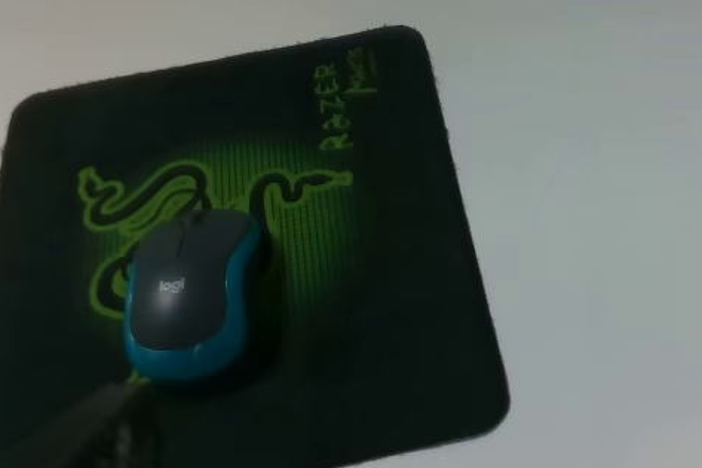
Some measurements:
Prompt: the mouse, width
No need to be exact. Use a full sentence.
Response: A gripper closing on the mouse needs an opening of about 0.05 meters.

